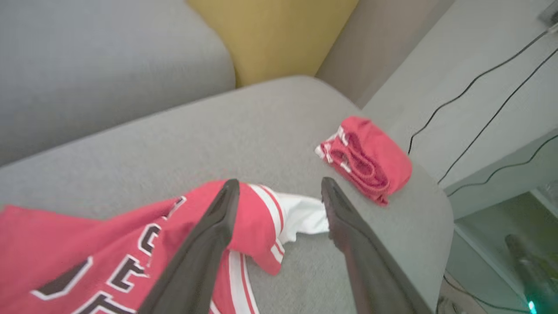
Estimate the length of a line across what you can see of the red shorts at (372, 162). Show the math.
Real size ≈ 14.2 cm
Opposite edges: (336, 131), (401, 188)
Apparent size = √((401 − 336)² + (188 − 131)²) = 86 px
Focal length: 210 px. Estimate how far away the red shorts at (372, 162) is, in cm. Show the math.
Distance = focal length × real size ÷ apparent size = 210 × 14.2 ÷ 86 = 34.7 cm
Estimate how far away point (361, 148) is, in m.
0.349
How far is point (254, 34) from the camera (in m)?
0.524
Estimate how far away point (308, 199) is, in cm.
24.3
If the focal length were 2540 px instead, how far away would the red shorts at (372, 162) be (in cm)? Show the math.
Distance = focal length × real size ÷ apparent size = 2540 × 14.2 ÷ 86 = 419.4 cm
